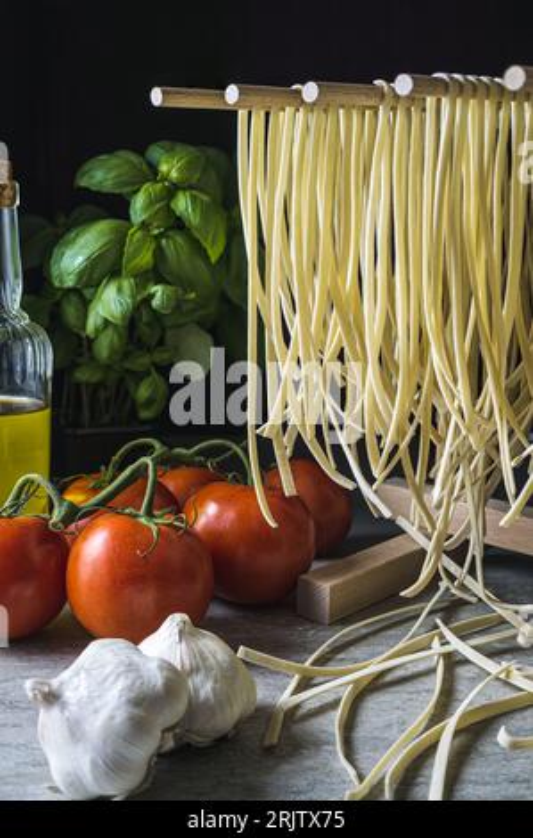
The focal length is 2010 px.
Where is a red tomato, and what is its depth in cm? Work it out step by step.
Location: (136, 576)
Opposite edges: (66, 580), (211, 575)
Size in pixels = √((211 - 66)² + (580 - 575)²) = 145 px
Actual size ≈ 6.9 cm
Depth = focal length × actual size / size in pixels = 2010 × 6.9 / 145 = 95.6 cm
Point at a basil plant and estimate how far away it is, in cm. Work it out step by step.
Location: (139, 280)
Opposite edges: (86, 423), (186, 145)
Size in pixels = √((186 - 86)² + (423 - 145)²) = 295 px
Actual size ≈ 17.9 cm
Depth = focal length × actual size / size in pixels = 2010 × 17.9 / 295 = 122.0 cm
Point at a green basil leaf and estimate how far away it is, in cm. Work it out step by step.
Location: (188, 277)
Opposite edges: (172, 230), (205, 325)
Size in pixels = √((205 - 172)² + (325 - 230)²) = 101 px
Actual size ≈ 6.0 cm
Depth = focal length × actual size / size in pixels = 2010 × 6.0 / 101 = 119.4 cm
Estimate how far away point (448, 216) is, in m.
0.87
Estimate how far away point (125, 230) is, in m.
1.20
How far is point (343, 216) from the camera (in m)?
0.91
